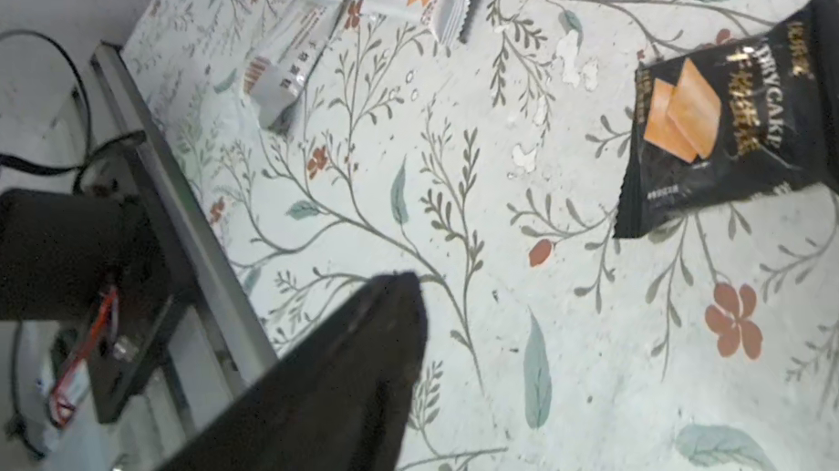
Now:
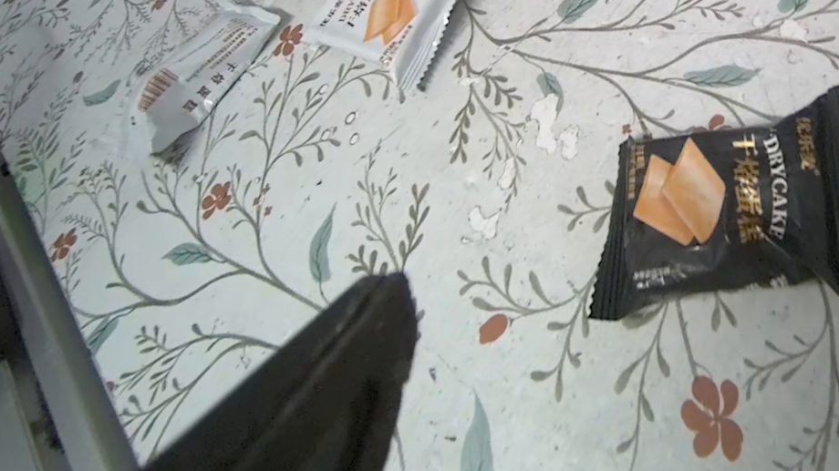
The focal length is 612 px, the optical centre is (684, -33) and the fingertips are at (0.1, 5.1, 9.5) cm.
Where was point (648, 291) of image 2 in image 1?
[664, 209]
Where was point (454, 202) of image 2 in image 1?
[499, 142]
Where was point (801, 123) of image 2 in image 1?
[792, 28]
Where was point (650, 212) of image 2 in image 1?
[658, 134]
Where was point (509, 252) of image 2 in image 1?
[547, 183]
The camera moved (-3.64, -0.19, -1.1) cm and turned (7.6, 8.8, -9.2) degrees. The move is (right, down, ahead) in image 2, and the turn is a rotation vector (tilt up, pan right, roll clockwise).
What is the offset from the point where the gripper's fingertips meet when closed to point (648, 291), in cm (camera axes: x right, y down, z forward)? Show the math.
Match in image 1: (664, 209)
Lens distortion: small
Without the rotation = (664, 209) rotated by (-7.6, -8.8, 9.2) degrees = (515, 300)
Parallax in x = 515 - 648 = -133 px
Pixels from centre = 515 - 684 = -169 px
Depth = (focal length * move right - pixels from centre * move ahead) / parallax = (612 * (-3.64) - (-169) * (-1.1)) / (-133) = (-2227.68 - 185.9) / (-133) = -2413.58 / (-133) = 18.1 cm
Right of the camera ≈ -1.1 cm
Down from the camera ≈ 9.0 cm
From the fingertips = (right, down, depth) - fingertips = (-1.1, 9.0, 18.1) - (0.1, 5.1, 9.5) = (-1.2, 3.9, 8.6) cm
If I closed now, would that point be between the fingertips? no
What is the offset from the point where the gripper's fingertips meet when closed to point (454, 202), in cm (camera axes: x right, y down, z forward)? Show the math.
Match in image 1: (499, 142)
Lens distortion: small
Without the rotation = (499, 142) rotated by (-7.6, -8.8, 9.2) degrees = (343, 204)
Parallax in x = 343 - 454 = -111 px
Pixels from centre = 343 - 684 = -341 px
Depth = (focal length * move right - pixels from centre * move ahead) / parallax = (612 * (-3.64) - (-341) * (-1.1)) / (-111) = (-2227.68 - 375.1) / (-111) = -2602.78 / (-111) = 23.4 cm
Right of the camera ≈ -8.8 cm
Down from the camera ≈ 8.4 cm
From the fingertips = (right, down, depth) - fingertips = (-8.8, 8.4, 23.4) - (0.1, 5.1, 9.5) = (-8.9, 3.3, 13.9) cm
If I closed now, would that point be between the fingertips? no
